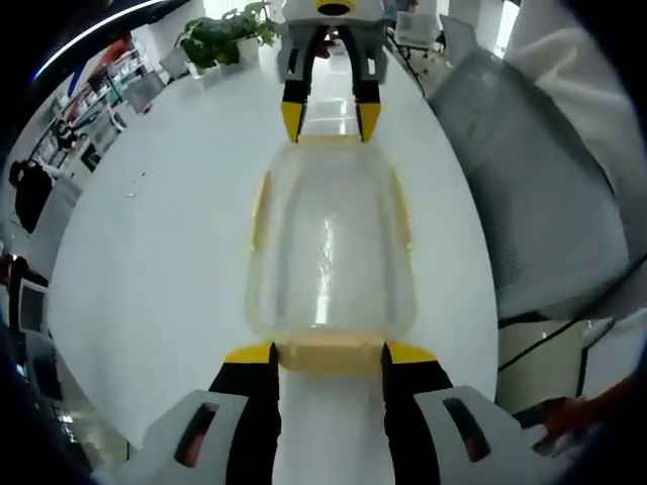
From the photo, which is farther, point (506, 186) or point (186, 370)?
point (506, 186)

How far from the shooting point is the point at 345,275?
0.582 ft

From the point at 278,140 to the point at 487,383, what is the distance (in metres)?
0.416

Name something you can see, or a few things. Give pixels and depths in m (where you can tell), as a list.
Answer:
- plant [217, 35]
- grey mesh chair [536, 202]
- white table [152, 253]: 0.225 m
- clear plastic container [329, 243]

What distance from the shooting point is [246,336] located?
179mm

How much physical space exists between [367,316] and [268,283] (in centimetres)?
9.0

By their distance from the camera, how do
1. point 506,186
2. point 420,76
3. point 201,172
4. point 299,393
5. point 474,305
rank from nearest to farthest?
point 299,393, point 474,305, point 506,186, point 201,172, point 420,76

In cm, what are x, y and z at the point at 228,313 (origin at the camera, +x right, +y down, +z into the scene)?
(-10.0, 7.0, 19.0)

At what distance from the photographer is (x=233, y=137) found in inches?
12.32

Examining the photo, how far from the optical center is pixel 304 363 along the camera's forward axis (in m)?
0.106

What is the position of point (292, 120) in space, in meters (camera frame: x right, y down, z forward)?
(-0.034, -0.116, 0.178)

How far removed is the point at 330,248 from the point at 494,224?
0.211 meters

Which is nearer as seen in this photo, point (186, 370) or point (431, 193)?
point (186, 370)

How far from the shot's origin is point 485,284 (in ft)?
0.608

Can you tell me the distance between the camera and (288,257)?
19.0cm

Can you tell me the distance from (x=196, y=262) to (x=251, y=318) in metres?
0.099

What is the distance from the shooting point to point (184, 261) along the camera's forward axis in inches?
8.54

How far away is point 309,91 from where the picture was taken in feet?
0.549
